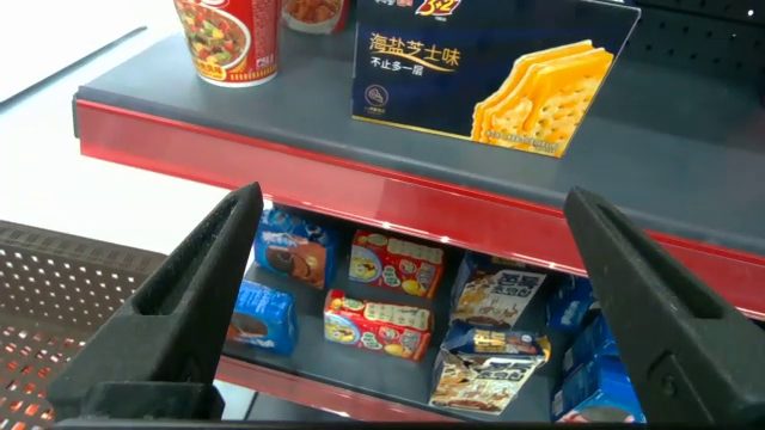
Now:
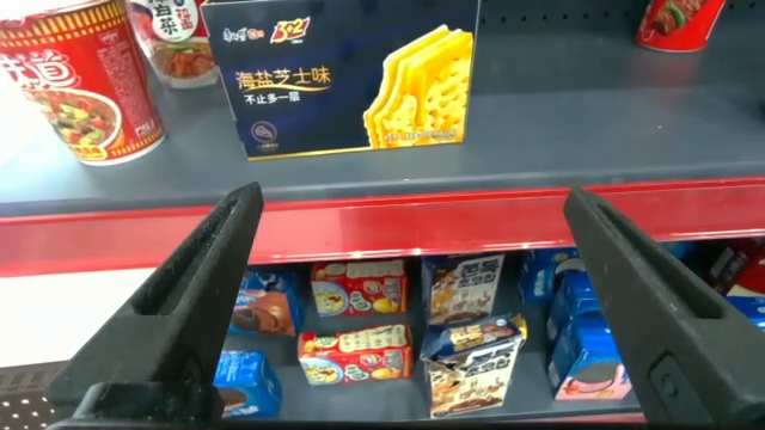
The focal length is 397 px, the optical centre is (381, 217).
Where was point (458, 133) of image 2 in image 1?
[559, 148]
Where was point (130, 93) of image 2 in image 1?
[264, 25]
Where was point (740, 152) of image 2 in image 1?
out of view
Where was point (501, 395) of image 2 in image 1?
[502, 406]
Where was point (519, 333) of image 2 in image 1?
[542, 354]
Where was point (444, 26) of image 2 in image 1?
[588, 42]
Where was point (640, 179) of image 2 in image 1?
[732, 247]
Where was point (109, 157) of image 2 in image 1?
[227, 79]
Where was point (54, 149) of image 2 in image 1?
[177, 58]
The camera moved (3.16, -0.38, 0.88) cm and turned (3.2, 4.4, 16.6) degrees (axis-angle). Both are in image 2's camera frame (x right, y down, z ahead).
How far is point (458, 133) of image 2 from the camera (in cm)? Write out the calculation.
Match in image 1: (559, 148)
Lens distortion: small
Corrected for the turn = (559, 148) rotated by (-3.2, -4.4, -16.6) degrees = (500, 130)
Disparity in x = 500 - 458 = 42 px
Pixels from centre = 500 - 381 = 119 px
Depth = (focal length * move right - pixels from centre * move ahead) / disparity = (397 * 3.16 - 119 * 0.88) / 42 = (1254.52 - 104.72) / 42 = 1149.8 / 42 = 27.4 cm
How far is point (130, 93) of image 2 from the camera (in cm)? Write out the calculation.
Match in image 1: (264, 25)
Lens distortion: small
Corrected for the turn = (264, 25) rotated by (-3.2, -4.4, -16.6) degrees = (186, 92)
Disparity in x = 186 - 130 = 56 px
Pixels from centre = 186 - 381 = -195 px
Depth = (focal length * move right - pixels from centre * move ahead) / disparity = (397 * 3.16 - (-195) * 0.88) / 56 = (1254.52 - (-171.6)) / 56 = 1426.12 / 56 = 25.5 cm
